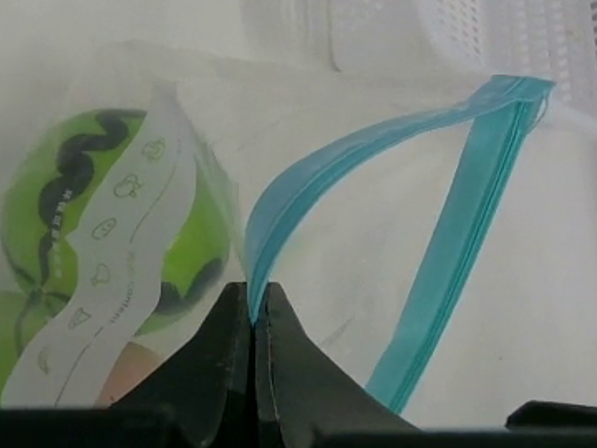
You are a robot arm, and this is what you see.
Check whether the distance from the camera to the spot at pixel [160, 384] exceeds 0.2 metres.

no

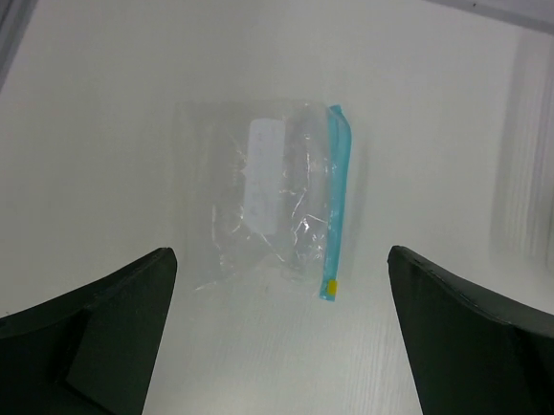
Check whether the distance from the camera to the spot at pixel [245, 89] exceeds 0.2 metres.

yes

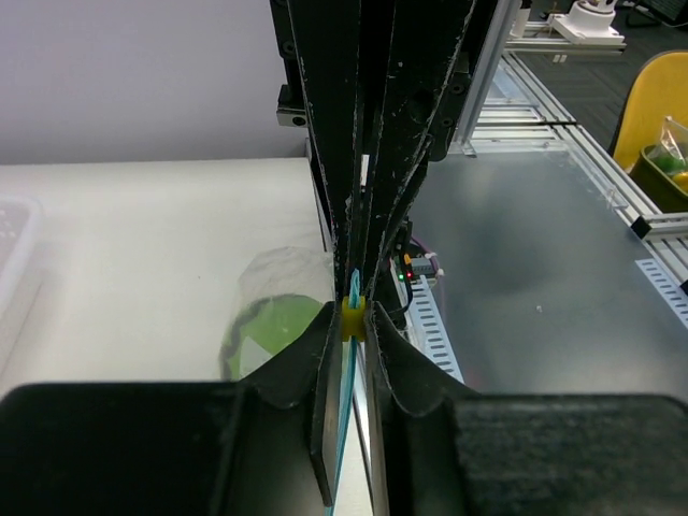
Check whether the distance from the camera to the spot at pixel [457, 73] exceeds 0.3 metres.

no

